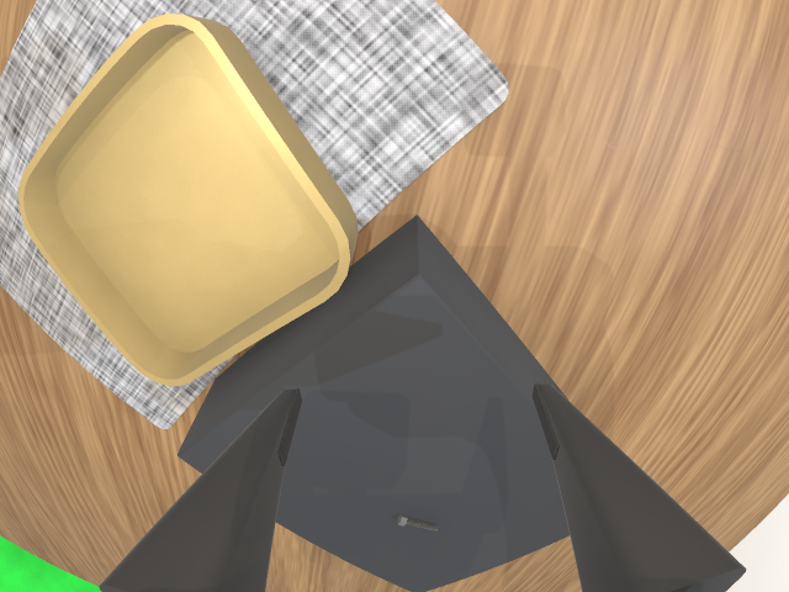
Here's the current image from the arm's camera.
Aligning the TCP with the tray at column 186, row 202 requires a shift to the left.
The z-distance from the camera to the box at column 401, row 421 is 0.157 m.
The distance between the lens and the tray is 0.167 m.
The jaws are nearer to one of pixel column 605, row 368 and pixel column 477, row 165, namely pixel column 477, row 165.
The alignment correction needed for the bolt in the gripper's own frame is 0.003 m to the left and 0.108 m down.
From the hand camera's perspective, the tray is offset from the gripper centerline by 0.029 m up.
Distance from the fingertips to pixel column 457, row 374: 0.040 m.
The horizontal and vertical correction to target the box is 0.006 m to the left and 0.041 m down.
